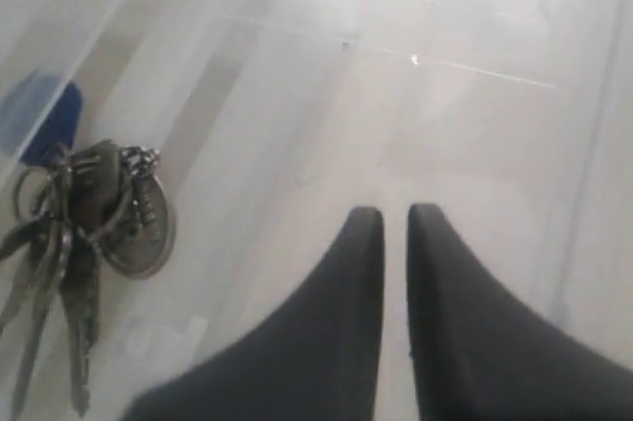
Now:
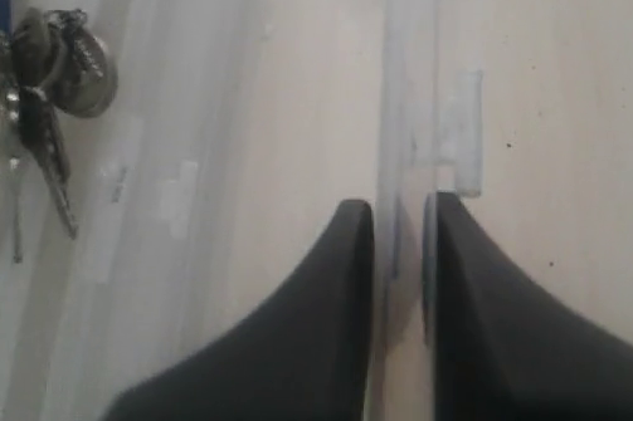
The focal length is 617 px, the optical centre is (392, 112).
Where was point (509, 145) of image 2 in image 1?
hidden
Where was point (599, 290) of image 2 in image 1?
out of view
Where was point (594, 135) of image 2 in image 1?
hidden
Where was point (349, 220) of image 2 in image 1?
on the gripper
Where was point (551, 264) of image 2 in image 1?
out of view
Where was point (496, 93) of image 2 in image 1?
hidden
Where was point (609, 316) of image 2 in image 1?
out of view
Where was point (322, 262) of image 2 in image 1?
on the gripper
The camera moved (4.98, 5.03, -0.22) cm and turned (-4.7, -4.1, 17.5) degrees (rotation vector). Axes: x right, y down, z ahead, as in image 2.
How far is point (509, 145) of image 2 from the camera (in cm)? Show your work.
In image 1: hidden, so can't triangulate
Estimated depth ≈ 23.9 cm
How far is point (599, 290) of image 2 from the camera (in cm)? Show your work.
In image 1: out of view, so can't triangulate
Estimated depth ≈ 21.2 cm
